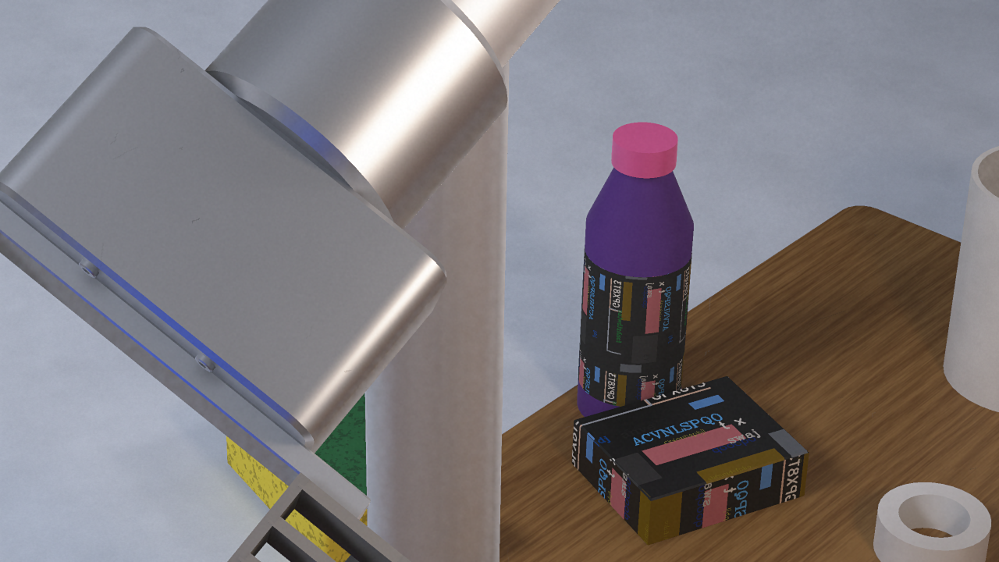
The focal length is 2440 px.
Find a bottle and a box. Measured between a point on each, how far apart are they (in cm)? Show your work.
Bottle: pixel (635, 275), depth: about 112.6 cm
Box: pixel (688, 459), depth: about 111.0 cm
Difference across the image: about 8.7 cm
Depth difference = 112.6 - 111.0 = 1.6 cm
Distance = sqrt(difference across the image^2 + depth difference^2) = sqrt(8.7^2 + 1.6^2) = 8.8 cm
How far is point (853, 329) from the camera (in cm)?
125.6
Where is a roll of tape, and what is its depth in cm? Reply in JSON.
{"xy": [934, 514], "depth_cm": 110.9}
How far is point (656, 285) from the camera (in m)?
1.129
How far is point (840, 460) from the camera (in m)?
1.157
